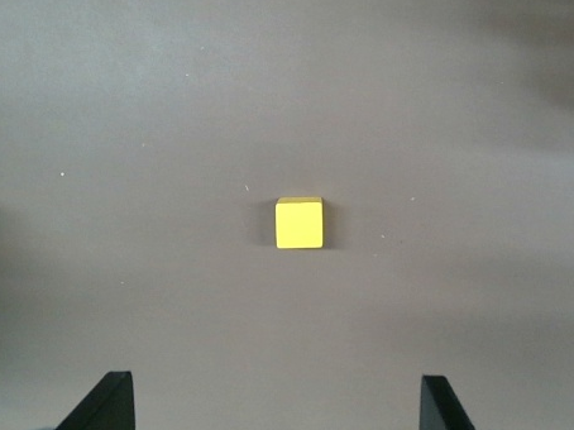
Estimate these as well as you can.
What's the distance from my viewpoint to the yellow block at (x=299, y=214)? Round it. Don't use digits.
Fifty-two centimetres
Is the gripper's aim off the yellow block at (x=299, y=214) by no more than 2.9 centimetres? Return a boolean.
True
